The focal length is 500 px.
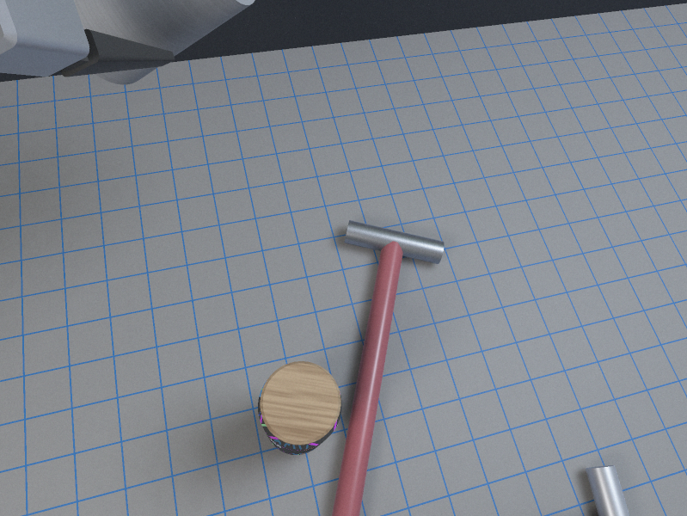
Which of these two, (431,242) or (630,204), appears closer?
(431,242)

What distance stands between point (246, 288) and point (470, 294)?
0.252 meters

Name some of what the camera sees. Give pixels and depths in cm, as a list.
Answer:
- jar (299, 407): 35.4 cm
- hammer (374, 351): 50.6 cm

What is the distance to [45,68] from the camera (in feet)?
0.819

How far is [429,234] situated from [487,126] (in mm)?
187

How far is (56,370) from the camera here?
0.492 meters

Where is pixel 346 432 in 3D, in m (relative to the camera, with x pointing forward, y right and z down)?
(0.497, 0.003, 0.173)

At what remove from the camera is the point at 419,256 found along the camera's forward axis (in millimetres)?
563

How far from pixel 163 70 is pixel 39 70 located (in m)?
0.434

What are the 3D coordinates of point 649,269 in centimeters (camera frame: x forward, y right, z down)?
(60.7, 37.1, 1.4)

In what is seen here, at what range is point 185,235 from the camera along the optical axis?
56.2 cm

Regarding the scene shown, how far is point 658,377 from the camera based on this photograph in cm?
55.3

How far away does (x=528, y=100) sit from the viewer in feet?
2.275

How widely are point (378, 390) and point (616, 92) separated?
1.827ft

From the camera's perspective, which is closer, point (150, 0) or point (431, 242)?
point (150, 0)

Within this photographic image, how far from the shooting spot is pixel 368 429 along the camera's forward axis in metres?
0.477

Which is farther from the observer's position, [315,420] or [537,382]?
[537,382]

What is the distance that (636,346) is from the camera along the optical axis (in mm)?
565
